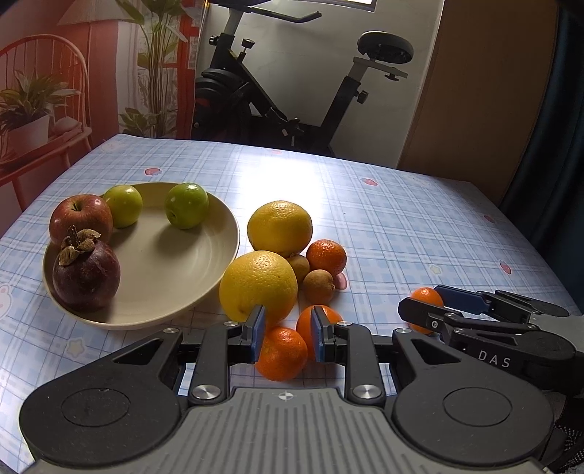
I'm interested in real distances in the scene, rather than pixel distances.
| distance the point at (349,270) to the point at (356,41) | 118 cm |
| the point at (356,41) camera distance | 93 cm |
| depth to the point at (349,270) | 27 cm |
